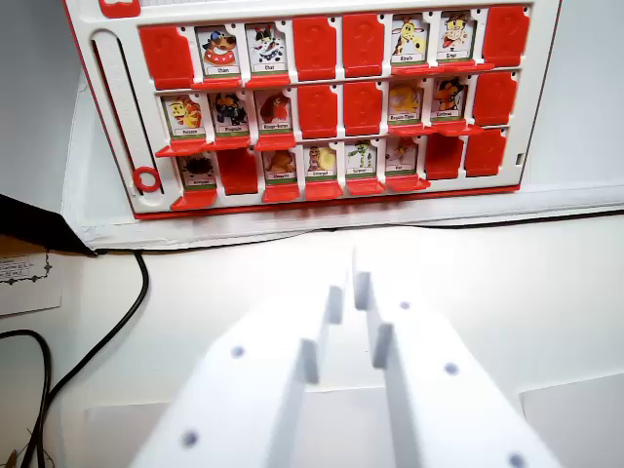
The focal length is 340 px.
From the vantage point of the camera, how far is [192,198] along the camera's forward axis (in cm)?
26.3

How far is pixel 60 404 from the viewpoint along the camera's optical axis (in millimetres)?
238

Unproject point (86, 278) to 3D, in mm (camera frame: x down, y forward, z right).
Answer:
(46, 275, -184)

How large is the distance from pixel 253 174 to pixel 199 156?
43 millimetres

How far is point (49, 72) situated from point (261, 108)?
194mm

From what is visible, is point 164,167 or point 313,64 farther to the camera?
point 164,167

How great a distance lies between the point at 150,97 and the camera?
9.24 inches

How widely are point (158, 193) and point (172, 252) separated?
51 mm

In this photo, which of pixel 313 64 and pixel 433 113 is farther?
pixel 433 113

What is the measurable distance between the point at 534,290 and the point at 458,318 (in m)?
0.068

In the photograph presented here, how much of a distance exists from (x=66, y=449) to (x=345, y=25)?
341mm

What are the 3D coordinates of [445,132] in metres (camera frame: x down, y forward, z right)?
(-0.062, 0.234, 0.091)

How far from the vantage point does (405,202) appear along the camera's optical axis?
0.284 meters

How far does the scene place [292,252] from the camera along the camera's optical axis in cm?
28.5

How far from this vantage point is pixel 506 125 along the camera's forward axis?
258 millimetres

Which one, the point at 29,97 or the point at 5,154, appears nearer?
the point at 5,154

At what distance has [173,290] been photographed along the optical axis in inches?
10.72

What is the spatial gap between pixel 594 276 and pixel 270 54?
30.8cm

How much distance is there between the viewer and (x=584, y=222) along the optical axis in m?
0.296

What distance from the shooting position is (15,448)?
0.735 feet

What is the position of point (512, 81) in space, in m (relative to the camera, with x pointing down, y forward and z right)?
(-0.101, 0.244, 0.143)
